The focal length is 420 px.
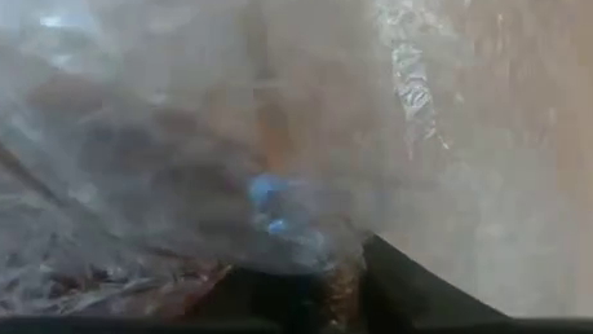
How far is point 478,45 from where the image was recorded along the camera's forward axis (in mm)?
159

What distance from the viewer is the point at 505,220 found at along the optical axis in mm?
172

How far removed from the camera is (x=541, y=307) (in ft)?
0.60

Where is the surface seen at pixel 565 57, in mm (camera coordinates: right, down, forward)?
(102, -42, 164)

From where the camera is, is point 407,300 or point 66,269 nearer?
point 407,300

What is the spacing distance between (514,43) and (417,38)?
3.8 cm

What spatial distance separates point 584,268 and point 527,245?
0.03m

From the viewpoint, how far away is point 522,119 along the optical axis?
0.550ft

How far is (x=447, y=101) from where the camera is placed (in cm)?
15.9

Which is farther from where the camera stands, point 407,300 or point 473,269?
point 473,269

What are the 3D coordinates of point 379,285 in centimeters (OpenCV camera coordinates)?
(1.3, 1.9, 6.9)

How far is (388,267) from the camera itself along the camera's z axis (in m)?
0.07

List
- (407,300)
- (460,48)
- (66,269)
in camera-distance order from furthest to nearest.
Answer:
(460,48) → (66,269) → (407,300)

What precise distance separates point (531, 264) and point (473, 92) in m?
0.07

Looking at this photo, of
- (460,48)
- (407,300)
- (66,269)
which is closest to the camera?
(407,300)

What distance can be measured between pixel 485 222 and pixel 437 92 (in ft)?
0.18

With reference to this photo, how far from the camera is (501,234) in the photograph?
0.564 ft

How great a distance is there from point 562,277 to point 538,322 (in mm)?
176

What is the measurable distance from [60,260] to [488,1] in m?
0.17

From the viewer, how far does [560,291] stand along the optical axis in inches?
7.26

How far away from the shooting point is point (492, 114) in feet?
0.54

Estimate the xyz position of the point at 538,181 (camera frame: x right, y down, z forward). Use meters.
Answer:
(0.096, 0.006, 0.173)

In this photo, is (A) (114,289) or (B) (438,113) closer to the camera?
(A) (114,289)
